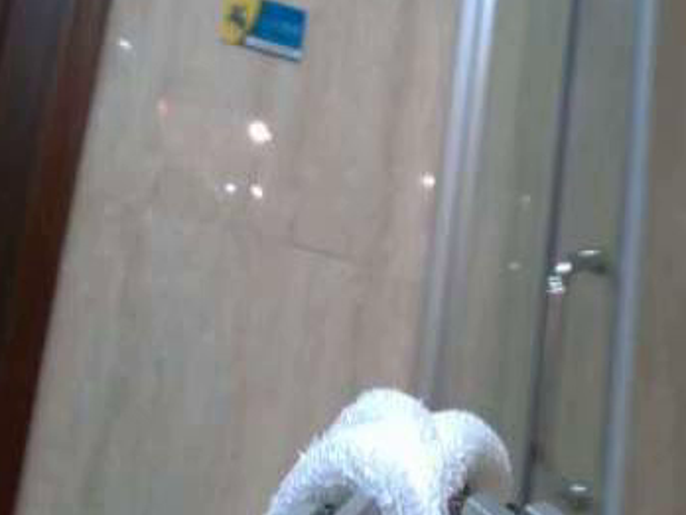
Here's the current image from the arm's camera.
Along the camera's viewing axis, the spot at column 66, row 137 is 932 millimeters out.
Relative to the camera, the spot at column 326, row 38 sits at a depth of 1007 millimeters.
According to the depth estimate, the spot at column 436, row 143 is 1004 millimeters from the camera.
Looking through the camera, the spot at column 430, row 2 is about 1034 millimeters away.
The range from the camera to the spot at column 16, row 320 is 896 millimeters.
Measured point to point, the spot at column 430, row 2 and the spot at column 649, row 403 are 595 millimeters apart.
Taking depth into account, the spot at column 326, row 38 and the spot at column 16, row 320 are 541 millimeters apart.
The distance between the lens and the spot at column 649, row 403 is 980 millimeters.
